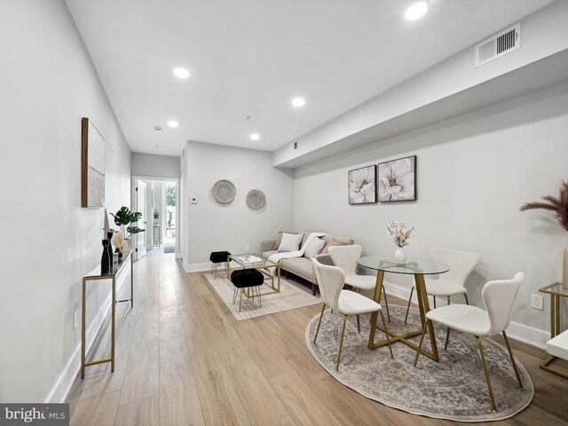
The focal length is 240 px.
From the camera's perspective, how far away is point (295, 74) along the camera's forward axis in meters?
2.71

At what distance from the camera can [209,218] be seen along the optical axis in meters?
5.33

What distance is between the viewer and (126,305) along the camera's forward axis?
331 centimetres

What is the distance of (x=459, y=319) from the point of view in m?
1.80

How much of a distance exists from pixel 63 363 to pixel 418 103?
3847 mm

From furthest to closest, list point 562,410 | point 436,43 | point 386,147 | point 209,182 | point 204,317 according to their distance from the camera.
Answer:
point 209,182
point 386,147
point 204,317
point 436,43
point 562,410

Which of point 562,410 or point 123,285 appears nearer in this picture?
point 562,410

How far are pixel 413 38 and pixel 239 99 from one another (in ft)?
6.89

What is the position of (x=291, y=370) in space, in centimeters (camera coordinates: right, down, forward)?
(6, 127, 197)

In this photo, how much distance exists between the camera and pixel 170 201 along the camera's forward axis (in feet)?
51.0

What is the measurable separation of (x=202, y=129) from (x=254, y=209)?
2129mm

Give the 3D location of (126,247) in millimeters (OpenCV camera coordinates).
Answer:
(-1942, 421, 3016)

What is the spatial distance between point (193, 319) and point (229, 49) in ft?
9.57

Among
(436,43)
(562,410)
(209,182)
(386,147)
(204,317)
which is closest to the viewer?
(562,410)

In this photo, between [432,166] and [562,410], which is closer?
[562,410]

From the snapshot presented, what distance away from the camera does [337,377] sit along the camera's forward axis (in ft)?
6.11

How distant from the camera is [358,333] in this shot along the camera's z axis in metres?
2.55

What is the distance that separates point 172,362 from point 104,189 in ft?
6.92

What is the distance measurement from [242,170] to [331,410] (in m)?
4.87

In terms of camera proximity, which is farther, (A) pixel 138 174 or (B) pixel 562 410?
(A) pixel 138 174

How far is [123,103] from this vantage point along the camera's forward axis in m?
3.41

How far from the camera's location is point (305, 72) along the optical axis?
2.66m

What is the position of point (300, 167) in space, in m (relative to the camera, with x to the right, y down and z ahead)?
(0.41, -1.13, 6.06)
